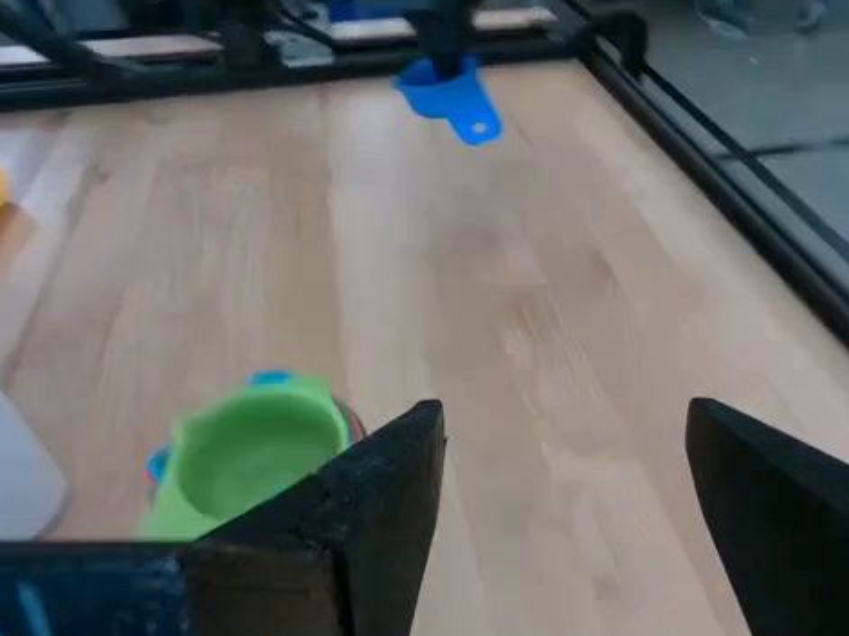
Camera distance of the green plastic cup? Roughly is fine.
Depth: 243 millimetres.

